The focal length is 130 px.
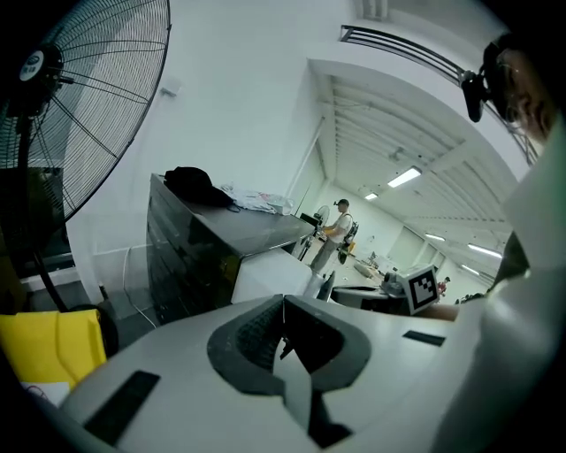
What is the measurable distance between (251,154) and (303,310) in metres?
1.31

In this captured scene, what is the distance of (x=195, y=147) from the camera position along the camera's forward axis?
670 millimetres

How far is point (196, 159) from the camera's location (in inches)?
28.53

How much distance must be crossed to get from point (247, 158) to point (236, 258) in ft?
3.85

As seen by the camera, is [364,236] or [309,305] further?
[364,236]

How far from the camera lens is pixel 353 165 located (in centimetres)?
344.3

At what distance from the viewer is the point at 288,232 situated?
399 mm

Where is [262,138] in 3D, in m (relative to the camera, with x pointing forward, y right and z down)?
(1.118, -0.191, -0.846)

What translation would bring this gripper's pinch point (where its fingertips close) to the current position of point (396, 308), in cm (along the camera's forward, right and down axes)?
(5.8, 18.9, 8.6)

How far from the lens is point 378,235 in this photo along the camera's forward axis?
4494 mm

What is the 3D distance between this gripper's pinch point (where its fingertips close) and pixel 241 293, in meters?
0.13

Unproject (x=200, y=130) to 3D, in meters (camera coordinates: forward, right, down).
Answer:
(0.628, -0.497, -0.591)

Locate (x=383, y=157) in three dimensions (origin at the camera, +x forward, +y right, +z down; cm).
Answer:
(232.7, 221.2, -153.8)

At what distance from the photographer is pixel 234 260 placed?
0.611 feet

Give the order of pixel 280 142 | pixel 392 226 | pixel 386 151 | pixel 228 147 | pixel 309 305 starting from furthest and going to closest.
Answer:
1. pixel 392 226
2. pixel 386 151
3. pixel 280 142
4. pixel 228 147
5. pixel 309 305

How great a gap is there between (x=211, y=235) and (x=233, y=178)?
1.05 meters

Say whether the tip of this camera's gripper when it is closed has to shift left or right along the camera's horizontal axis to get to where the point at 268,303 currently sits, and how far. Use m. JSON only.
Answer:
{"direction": "left", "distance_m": 0.019}

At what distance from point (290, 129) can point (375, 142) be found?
1.92 m

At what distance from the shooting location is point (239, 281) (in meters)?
0.20

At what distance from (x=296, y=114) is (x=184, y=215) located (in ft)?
5.80

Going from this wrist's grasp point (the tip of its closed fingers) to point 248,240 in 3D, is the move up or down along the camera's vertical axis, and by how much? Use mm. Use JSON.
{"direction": "up", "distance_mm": 31}

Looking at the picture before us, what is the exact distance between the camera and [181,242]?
0.25 metres

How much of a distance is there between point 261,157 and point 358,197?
4770 mm

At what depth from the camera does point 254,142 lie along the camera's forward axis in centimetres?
106.4

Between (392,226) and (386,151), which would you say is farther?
(392,226)

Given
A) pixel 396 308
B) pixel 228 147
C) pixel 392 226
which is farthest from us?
pixel 392 226
